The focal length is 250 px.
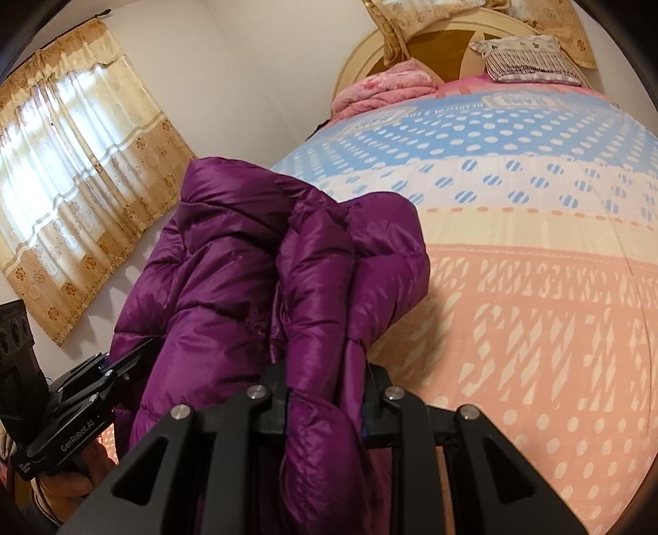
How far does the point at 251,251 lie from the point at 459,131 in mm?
531

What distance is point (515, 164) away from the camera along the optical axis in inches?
10.51

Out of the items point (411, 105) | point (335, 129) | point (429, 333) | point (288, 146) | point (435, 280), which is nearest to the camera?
point (429, 333)

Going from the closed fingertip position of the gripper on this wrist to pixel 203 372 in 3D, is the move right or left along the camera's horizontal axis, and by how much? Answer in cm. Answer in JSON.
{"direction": "left", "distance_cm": 5.3}

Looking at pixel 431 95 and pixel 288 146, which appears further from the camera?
pixel 288 146

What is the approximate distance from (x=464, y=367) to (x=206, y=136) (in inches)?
75.81

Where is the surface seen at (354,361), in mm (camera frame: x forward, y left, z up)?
(93, -12, -30)

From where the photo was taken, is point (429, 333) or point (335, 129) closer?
point (429, 333)

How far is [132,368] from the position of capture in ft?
0.439

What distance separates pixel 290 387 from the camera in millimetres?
82

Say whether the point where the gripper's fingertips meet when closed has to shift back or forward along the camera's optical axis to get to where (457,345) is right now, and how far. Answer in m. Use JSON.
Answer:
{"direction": "forward", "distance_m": 0.034}

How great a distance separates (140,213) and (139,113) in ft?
2.248

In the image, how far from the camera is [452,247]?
23.0cm

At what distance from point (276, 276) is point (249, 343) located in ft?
0.138

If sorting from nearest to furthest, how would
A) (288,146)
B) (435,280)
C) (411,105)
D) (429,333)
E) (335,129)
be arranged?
(429,333)
(435,280)
(411,105)
(335,129)
(288,146)

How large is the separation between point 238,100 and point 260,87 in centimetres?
28.4

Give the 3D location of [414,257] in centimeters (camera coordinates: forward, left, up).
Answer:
(12.6, -4.7, 1.3)

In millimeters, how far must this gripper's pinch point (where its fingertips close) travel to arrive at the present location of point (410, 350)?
84

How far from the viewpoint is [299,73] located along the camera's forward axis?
4.744 feet

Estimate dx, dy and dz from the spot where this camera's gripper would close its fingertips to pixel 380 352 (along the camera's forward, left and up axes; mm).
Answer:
(64, -44, -19)

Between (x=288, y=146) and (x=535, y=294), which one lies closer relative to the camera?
(x=535, y=294)

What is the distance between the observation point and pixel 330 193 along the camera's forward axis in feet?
1.480

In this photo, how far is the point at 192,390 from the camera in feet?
0.296

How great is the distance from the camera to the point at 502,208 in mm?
230

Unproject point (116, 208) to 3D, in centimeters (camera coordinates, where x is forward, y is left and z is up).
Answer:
(105.9, 120.3, 43.4)

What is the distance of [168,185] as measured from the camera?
1.293 meters

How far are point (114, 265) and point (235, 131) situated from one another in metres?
1.275
